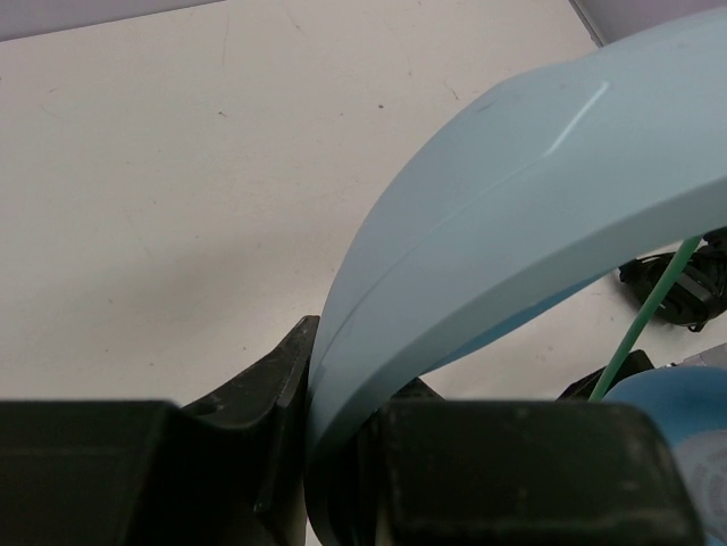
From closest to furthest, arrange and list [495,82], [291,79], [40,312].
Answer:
[40,312], [291,79], [495,82]

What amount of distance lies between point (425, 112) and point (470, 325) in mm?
597

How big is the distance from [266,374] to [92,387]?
1.436ft

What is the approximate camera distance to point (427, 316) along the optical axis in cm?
6.3

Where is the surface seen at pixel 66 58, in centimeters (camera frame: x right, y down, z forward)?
(-35.1, -26.6, 53.7)

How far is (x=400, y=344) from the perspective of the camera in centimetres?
6.5

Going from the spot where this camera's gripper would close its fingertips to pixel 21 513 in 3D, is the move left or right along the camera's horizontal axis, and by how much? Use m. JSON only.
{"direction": "left", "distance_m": 0.017}

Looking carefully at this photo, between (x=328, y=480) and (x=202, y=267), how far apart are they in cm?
44.7

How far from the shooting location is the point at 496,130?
70 mm

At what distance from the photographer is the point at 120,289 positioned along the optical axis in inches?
18.71

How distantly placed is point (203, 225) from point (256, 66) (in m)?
0.231

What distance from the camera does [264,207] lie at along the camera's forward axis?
20.79 inches

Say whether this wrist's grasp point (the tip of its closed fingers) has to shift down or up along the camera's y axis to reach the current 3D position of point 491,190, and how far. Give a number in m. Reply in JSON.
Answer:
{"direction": "up", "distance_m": 0.029}

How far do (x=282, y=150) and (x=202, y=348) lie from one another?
0.256 metres

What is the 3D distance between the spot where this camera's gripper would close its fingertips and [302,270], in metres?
0.371

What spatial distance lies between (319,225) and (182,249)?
0.158 meters

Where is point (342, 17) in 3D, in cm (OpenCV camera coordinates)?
(-1.8, -36.6, 62.4)

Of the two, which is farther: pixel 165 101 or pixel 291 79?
pixel 291 79

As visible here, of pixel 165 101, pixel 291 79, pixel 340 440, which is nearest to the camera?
pixel 340 440

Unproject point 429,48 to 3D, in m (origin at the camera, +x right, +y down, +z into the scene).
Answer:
(0.108, -0.329, 0.637)

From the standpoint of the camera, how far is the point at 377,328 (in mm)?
70

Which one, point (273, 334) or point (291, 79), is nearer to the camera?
point (273, 334)

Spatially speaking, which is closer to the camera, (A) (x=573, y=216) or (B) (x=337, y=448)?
(A) (x=573, y=216)

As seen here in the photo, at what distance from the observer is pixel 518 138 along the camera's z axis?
66 millimetres

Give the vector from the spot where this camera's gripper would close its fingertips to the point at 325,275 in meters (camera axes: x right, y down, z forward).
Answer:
(-0.029, -0.019, 0.369)

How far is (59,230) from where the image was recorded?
0.481 m

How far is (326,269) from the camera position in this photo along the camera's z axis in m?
0.521
